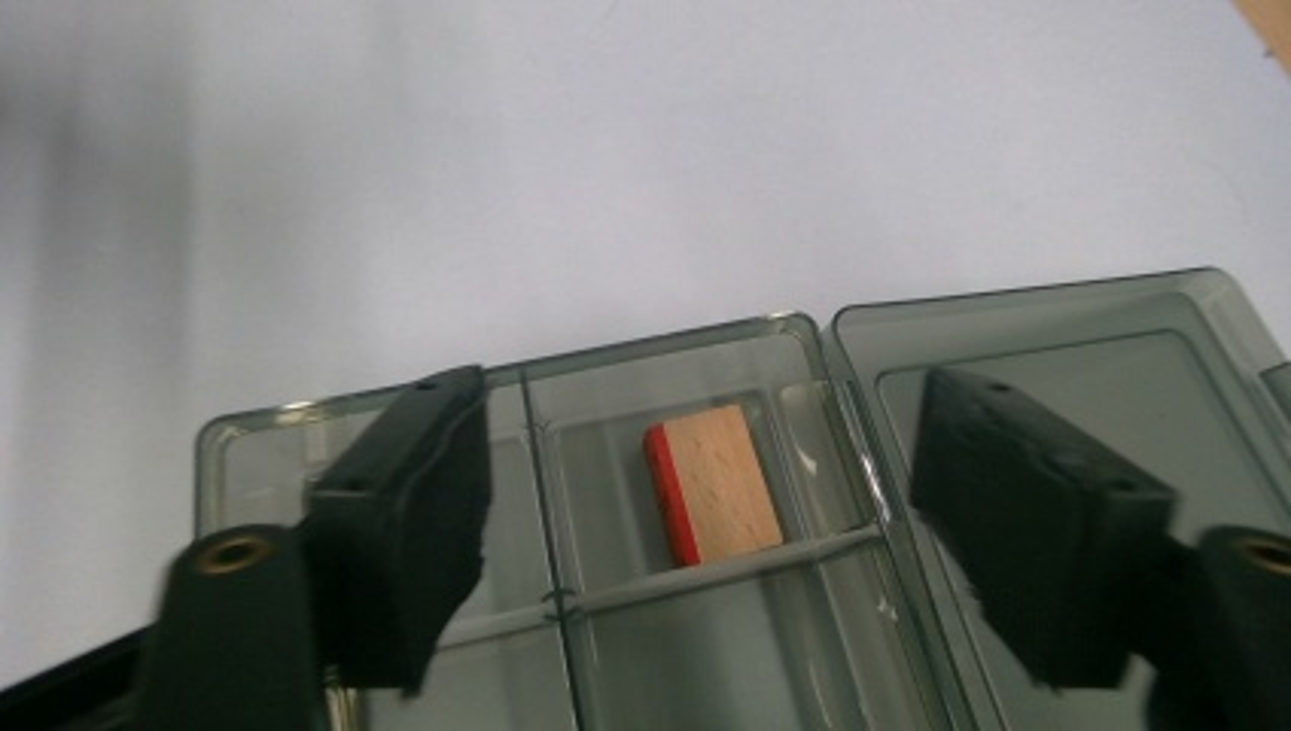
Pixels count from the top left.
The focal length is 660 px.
Does the wooden block at 710,485 fit in 0.05 metres of space side to side?
Options: Yes | No
=> Yes
When you look at this picture and think about how far things are from the camera, which would you say is nearer, the flat-open lid at 1146,354 or the box at 817,632?
Options: the flat-open lid | the box
=> the box
Camera distance of the wooden block at 710,485?
Options: 0.30 metres | 0.16 metres
=> 0.16 metres
How far are the flat-open lid at 1146,354 and the wooden block at 710,485 from each other?
Options: 0.08 metres | 0.21 metres | 0.13 metres
=> 0.13 metres
